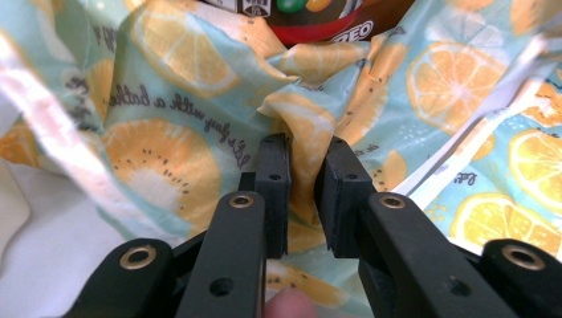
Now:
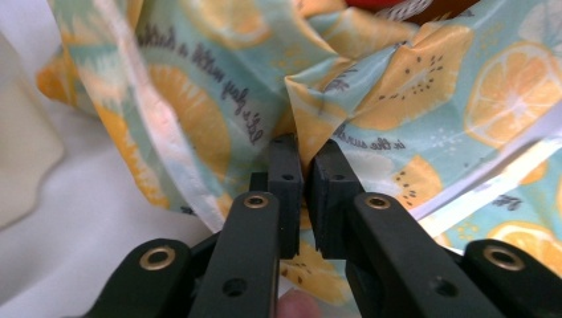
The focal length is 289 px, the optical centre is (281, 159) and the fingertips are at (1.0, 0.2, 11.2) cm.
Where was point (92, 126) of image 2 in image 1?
[60, 184]
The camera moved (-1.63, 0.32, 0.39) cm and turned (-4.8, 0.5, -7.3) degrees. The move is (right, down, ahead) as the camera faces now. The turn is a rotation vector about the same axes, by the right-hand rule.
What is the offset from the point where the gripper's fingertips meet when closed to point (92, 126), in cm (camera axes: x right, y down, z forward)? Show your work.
Same point in image 1: (60, 184)
Lens distortion: small
Corrected for the turn = (60, 184) rotated by (4.8, -0.5, 7.3) degrees = (56, 131)
Shift in x = 56 - 92 = -36 px
Pixels from centre = 56 - 281 = -225 px
Depth = (focal length × move right - pixels from centre × move ahead) / shift = (289 × (-1.63) - (-225) × 0.39) / (-36) = (-471.07 - (-87.75)) / (-36) = -383.32 / (-36) = 10.6 cm
Right of the camera = (x - centre x) × depth / focal length = (92 - 281) × 10.6 / 289 = -6.9 cm
Down from the camera = (y - centre y) × depth / focal length = (126 - 159) × 10.6 / 289 = -1.2 cm
From the fingertips = (right, down, depth) - fingertips = (-6.9, -1.2, 10.6) - (1.0, 0.2, 11.2) = (-7.9, -1.4, -0.6) cm
Between the fingers? no
